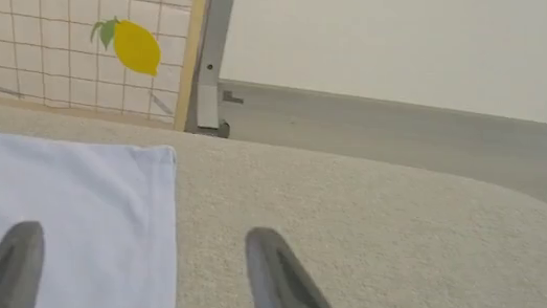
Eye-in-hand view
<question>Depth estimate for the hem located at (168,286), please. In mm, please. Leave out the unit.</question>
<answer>268</answer>
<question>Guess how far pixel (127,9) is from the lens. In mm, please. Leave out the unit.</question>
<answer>772</answer>
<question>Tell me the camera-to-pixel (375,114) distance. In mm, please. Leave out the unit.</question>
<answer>1131</answer>
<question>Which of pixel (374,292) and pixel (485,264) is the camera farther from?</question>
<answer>pixel (485,264)</answer>
